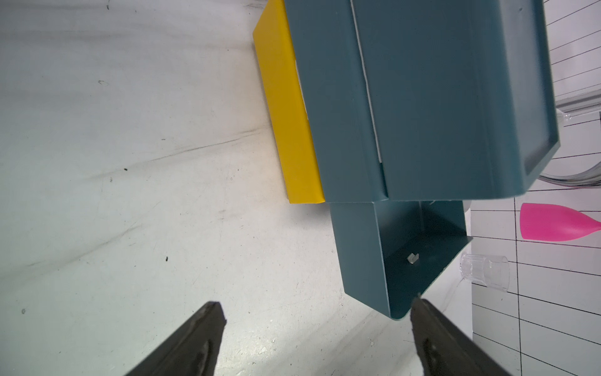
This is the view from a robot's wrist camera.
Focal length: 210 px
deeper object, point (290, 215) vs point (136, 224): Point (290, 215)
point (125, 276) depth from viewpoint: 18 cm
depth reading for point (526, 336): 57 cm
